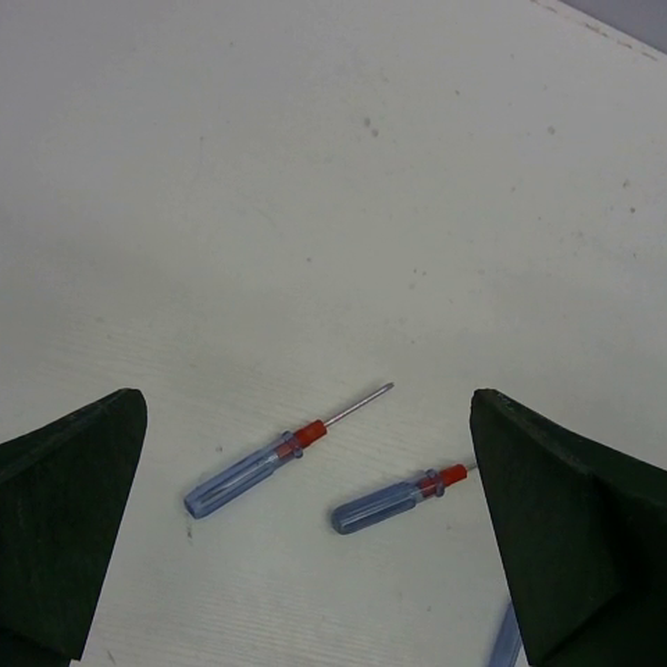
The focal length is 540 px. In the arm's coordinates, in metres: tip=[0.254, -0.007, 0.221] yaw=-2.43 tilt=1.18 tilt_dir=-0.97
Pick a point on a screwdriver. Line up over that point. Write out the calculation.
Screwdriver: at (254, 468)
Going straight down, the gripper lands at: (230, 456)
Gap right in the picture ~ 0.015 m
Gap up in the picture ~ -0.009 m
Picture right, in the arm's axes = (cos(yaw), sin(yaw)) = (cos(-2.43), sin(-2.43)) = (-0.757, -0.653)
Picture up, in the arm's axes = (-sin(yaw), cos(yaw)) = (0.653, -0.757)
Move = gap right * picture right + gap up * picture up = 0.015 * (-0.757, -0.653) + (-0.009) * (0.653, -0.757) = (-0.017, -0.003) m
New position = tip + move = (0.254, -0.007) + (-0.017, -0.003) = (0.237, -0.010) m
Length of the move = sqrt((-0.017)**2 + (-0.003)**2) = 0.017 m
Lined up to begin with (within 0.02 m)? 0.017 < 0.02, so yes
